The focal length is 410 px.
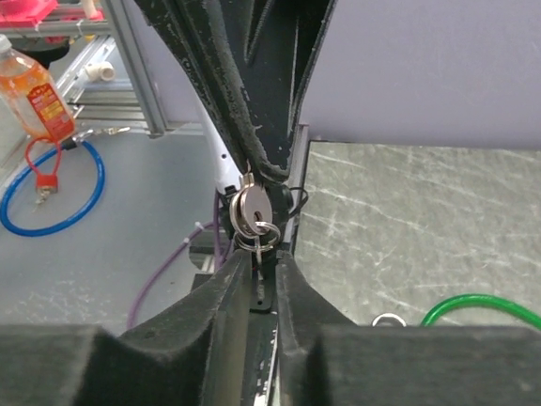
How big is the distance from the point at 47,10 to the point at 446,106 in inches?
45.11

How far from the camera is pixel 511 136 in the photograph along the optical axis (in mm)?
728

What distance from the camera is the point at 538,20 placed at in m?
0.578

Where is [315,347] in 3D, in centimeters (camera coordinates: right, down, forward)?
(0.4, 1.3, 3.6)

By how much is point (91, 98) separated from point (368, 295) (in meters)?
0.749

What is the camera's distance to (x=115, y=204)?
27.14 inches

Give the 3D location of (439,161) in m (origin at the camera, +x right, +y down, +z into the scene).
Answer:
(0.292, -0.072, 0.700)

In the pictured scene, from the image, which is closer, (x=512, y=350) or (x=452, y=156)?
(x=512, y=350)

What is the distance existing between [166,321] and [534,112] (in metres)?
0.787

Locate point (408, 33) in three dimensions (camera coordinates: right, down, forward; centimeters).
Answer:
(21.1, -26.0, 62.3)

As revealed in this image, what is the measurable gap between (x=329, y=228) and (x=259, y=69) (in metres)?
0.512

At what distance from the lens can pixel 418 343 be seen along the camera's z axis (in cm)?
3.2

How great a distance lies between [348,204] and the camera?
651 mm

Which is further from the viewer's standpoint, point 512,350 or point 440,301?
point 440,301

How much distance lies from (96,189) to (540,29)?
74.1 cm

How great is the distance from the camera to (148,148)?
30.80 inches

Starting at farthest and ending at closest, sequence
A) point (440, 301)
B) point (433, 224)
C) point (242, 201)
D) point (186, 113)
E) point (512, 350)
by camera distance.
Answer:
point (186, 113)
point (433, 224)
point (440, 301)
point (242, 201)
point (512, 350)

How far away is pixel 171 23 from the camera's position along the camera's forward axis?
0.403 ft

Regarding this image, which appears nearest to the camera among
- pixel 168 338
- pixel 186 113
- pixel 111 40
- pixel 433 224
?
pixel 168 338

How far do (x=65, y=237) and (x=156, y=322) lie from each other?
2.128ft

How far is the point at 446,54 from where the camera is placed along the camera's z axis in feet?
2.086

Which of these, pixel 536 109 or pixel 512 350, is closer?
pixel 512 350

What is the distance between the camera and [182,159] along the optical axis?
0.751 m
